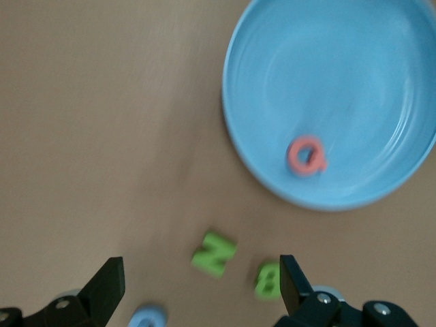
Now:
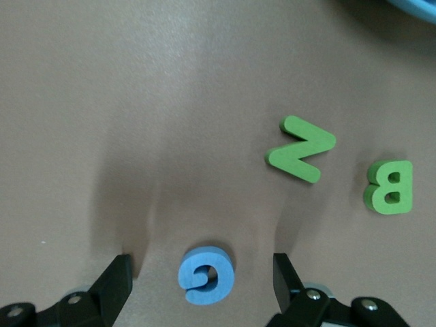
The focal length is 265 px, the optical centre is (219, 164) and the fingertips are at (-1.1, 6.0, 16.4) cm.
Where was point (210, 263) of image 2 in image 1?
[150, 319]
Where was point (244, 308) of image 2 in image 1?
out of view
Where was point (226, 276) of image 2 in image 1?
out of view
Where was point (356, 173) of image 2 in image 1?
[248, 271]
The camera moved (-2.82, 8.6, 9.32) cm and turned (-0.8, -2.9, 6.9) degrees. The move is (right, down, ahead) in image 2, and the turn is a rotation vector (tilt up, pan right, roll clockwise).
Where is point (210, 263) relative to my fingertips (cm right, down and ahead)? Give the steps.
Same point in image 1: (150, 319)
Lens distortion: small
Without the rotation = (150, 319) rotated by (0.8, 2.9, -6.9) degrees = (183, 319)
Disparity in y = 319 - 263 = 56 px
Pixels from centre = 319 - 164 = 155 px
Depth = (focal length · move down - pixels from centre · move ahead) / disparity = (265 · 8.6 - 155 · 9.32) / 56 = (2279 - 1444.6) / 56 = 834.4 / 56 = 14.9 cm
Right of the camera = (x - centre x) · depth / focal length = (210 - 219) · 14.9 / 265 = -0.5 cm
Down from the camera = (y - centre y) · depth / focal length = (263 - 164) · 14.9 / 265 = 5.6 cm
From the fingertips = (right, down, depth) - fingertips = (-0.5, 5.6, 14.9) - (-1.1, 6.0, 16.4) = (0.6, -0.4, -1.5) cm
Between the fingers? yes
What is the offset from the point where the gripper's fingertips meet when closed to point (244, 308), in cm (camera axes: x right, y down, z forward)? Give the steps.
Same point in image 1: out of view, so can't triangulate
Depth by eye ≈ 16.1 cm
Right of the camera = (x - centre x) · depth / focal length = (244 - 219) · 16.1 / 265 = 1.5 cm
Down from the camera = (y - centre y) · depth / focal length = (308 - 164) · 16.1 / 265 = 8.7 cm
From the fingertips = (right, down, depth) - fingertips = (1.5, 8.7, 16.1) - (-1.1, 6.0, 16.4) = (2.6, 2.7, -0.3) cm
Between the fingers? no
